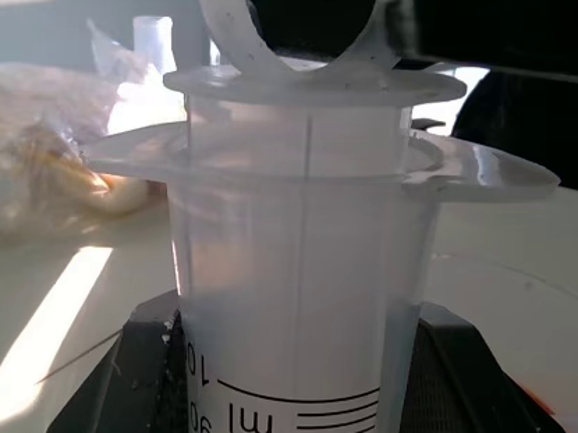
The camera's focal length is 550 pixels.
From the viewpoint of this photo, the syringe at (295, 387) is 7.3cm away.
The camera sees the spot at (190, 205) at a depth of 7.2cm.
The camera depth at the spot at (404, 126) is 7.4cm.
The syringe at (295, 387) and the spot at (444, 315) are 2.5cm apart.
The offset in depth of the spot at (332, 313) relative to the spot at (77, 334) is -26.5cm.
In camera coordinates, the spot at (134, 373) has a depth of 6.8cm.
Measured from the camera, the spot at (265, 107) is 6.9cm away.
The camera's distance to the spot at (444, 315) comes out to 8.2cm.
